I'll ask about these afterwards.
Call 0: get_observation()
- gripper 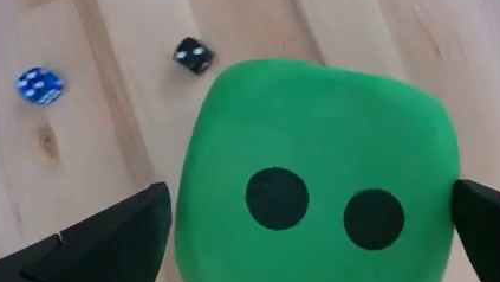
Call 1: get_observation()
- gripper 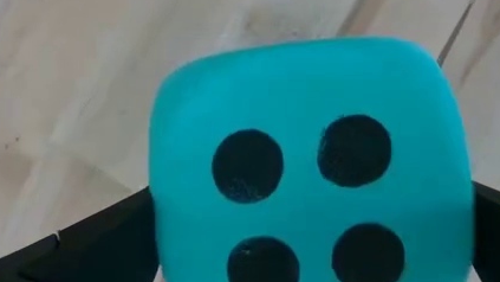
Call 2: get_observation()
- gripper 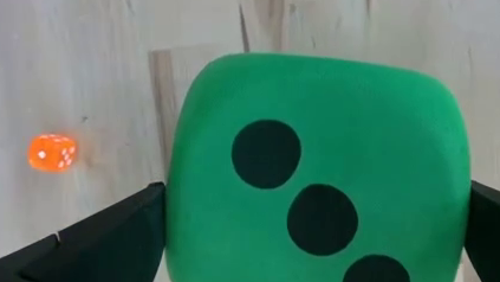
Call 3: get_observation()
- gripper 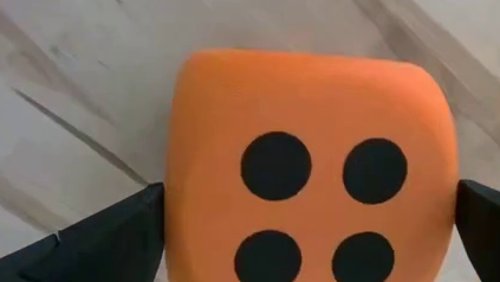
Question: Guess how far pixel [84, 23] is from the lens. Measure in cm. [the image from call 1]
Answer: 17.4

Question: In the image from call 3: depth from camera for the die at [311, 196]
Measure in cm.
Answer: 9.9

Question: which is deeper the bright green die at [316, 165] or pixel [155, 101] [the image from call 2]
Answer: pixel [155, 101]

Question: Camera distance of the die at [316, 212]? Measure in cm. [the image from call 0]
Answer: 9.9

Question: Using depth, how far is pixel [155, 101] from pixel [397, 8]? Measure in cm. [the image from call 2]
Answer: 11.4

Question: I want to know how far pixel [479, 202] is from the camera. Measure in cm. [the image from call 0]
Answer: 8.9

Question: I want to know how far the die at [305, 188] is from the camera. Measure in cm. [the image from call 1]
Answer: 8.9

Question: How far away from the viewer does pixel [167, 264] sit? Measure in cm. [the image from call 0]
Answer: 19.0

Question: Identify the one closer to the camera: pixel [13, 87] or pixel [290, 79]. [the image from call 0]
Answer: pixel [290, 79]

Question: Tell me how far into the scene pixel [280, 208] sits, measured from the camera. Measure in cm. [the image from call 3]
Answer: 9.9

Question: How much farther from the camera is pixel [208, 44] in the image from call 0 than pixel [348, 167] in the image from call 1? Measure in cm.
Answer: 9.9

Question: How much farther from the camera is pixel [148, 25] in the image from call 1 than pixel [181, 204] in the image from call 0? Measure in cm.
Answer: 6.3

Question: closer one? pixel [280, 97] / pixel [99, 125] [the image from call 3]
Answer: pixel [280, 97]

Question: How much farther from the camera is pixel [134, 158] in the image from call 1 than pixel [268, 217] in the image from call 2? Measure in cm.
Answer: 7.9

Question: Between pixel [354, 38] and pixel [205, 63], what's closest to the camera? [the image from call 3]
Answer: pixel [205, 63]

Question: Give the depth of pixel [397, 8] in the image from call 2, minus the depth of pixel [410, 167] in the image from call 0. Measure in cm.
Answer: 6.5

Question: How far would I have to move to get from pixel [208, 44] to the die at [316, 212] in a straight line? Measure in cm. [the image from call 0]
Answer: 11.5

